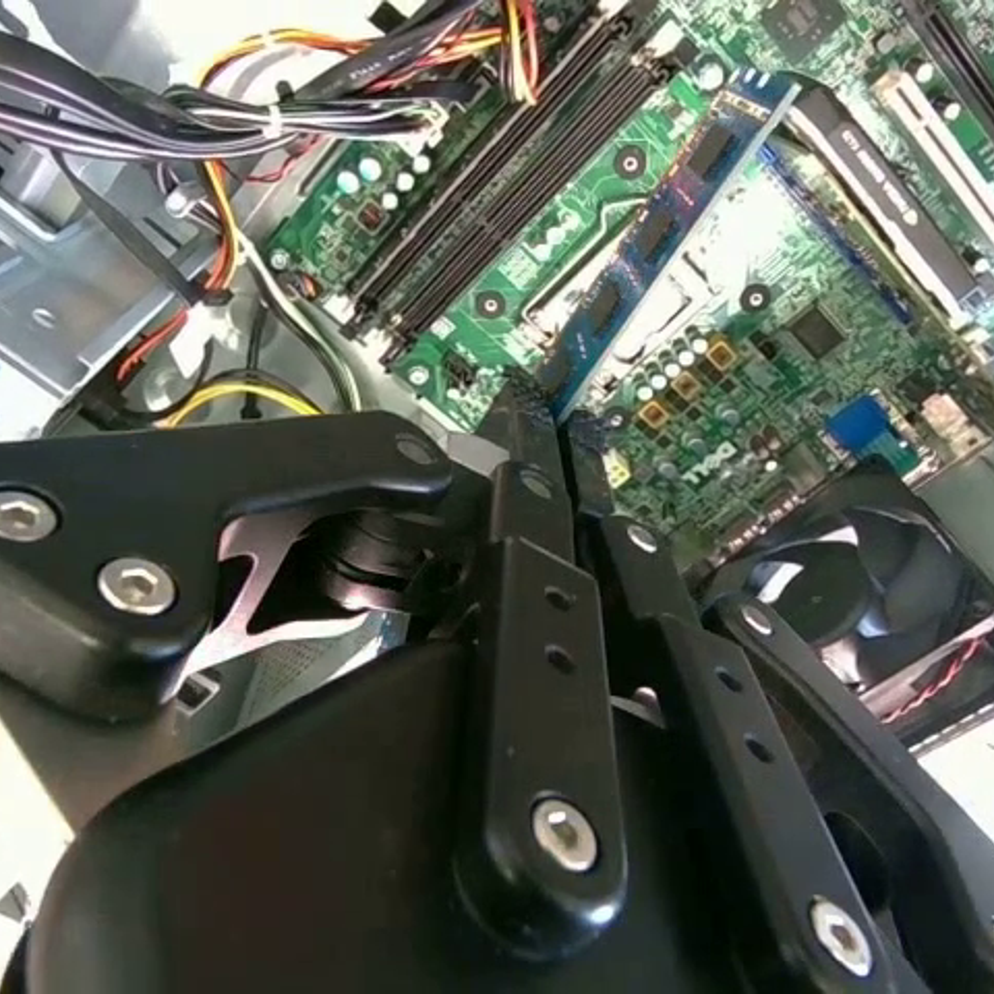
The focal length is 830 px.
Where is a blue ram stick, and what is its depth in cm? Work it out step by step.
Position in the image: (756, 98)
Edge pixels: (547, 391), (772, 76)
Apparent span = √((772 - 547)² + (391 - 76)²) = 387 px
True span ≈ 7.3 cm
Depth = focal length · true span / apparent span = 830 · 7.3 / 387 = 15.7 cm
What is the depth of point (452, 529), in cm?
11.2
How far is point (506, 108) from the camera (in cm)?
28.3
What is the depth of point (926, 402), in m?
0.325
